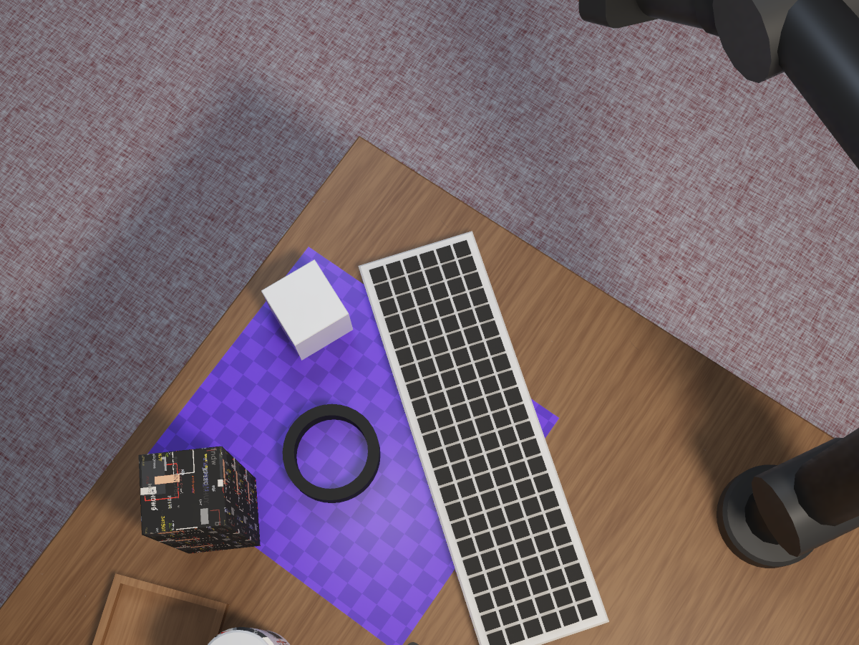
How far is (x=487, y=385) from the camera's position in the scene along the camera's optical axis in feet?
4.06

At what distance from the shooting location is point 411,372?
1.24 m

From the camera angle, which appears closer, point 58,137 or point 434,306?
point 434,306

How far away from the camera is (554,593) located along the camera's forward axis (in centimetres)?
118.0

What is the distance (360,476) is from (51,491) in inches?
33.01

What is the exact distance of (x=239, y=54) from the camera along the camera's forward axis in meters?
2.06

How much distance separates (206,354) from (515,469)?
0.35m

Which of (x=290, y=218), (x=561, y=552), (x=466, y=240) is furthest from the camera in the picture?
(x=290, y=218)

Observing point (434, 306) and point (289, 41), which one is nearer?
point (434, 306)

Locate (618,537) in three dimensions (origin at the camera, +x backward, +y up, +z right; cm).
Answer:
(-121.2, -22.0, 19.3)

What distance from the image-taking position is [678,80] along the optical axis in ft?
6.67

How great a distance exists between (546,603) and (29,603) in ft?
1.72

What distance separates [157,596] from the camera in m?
1.20

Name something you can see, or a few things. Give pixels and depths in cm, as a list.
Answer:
- keyboard [482, 446]: 122.4 cm

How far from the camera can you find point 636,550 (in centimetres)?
120.8

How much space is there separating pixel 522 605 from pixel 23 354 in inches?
42.38

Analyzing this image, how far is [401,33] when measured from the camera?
2.06 meters

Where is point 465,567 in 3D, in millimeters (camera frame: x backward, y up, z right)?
(-1188, -246, 36)
